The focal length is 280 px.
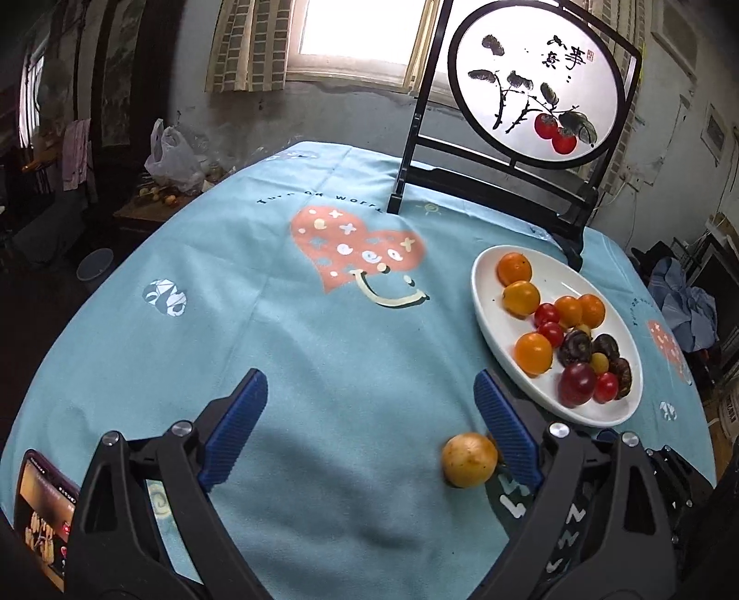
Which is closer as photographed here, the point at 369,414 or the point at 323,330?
the point at 369,414

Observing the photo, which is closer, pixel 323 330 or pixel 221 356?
pixel 221 356

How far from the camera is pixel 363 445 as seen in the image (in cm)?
16.5

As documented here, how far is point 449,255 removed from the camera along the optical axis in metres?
0.332

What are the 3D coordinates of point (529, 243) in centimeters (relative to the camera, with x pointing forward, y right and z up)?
(42.2, 27.1, 8.3)

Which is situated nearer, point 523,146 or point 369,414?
point 369,414

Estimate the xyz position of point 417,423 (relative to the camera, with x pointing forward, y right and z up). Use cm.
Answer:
(18.1, 3.3, -9.2)

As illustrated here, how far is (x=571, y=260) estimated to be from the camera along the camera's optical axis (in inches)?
16.45

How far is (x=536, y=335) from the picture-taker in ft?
0.695

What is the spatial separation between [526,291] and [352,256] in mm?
186

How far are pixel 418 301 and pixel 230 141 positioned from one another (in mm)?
1204

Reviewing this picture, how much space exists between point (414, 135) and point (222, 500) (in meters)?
0.469

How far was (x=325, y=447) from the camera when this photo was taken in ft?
0.520

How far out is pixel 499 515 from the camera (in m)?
0.134

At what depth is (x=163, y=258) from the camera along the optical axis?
23.1cm

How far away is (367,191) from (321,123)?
0.734 meters

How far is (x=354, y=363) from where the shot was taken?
0.207 metres
